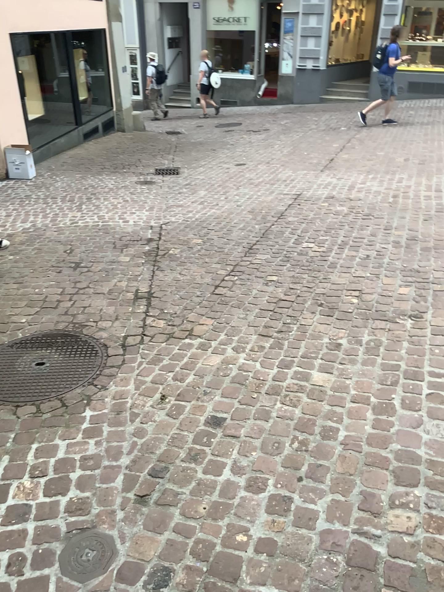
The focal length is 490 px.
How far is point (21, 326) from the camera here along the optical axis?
322 cm

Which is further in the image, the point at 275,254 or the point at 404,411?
the point at 275,254

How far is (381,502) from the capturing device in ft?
5.82

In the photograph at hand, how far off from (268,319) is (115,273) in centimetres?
149

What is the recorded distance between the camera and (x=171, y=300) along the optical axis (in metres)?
3.51

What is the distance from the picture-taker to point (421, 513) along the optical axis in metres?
1.72

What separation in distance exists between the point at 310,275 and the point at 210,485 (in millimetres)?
2076

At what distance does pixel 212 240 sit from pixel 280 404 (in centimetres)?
251

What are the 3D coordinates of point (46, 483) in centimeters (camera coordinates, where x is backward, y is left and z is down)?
(-200, 71, 79)

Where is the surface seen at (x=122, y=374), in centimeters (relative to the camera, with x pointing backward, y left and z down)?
(-270, 54, 47)

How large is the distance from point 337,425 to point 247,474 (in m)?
0.47

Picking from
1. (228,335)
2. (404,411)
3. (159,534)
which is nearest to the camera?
(159,534)

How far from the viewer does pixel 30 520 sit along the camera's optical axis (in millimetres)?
1838

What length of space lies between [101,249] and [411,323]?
2780mm

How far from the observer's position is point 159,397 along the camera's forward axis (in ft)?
8.18

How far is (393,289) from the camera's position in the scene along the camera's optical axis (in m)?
3.33

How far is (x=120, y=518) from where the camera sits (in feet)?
6.04

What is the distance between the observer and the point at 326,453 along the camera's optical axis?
6.66 feet

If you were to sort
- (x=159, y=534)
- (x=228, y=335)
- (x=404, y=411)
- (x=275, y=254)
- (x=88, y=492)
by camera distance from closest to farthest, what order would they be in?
(x=159, y=534) < (x=88, y=492) < (x=404, y=411) < (x=228, y=335) < (x=275, y=254)

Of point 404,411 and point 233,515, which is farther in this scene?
point 404,411

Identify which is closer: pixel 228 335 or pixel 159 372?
pixel 159 372

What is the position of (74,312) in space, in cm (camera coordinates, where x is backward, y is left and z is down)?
(-338, 101, 16)

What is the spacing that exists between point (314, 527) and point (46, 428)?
1.30m
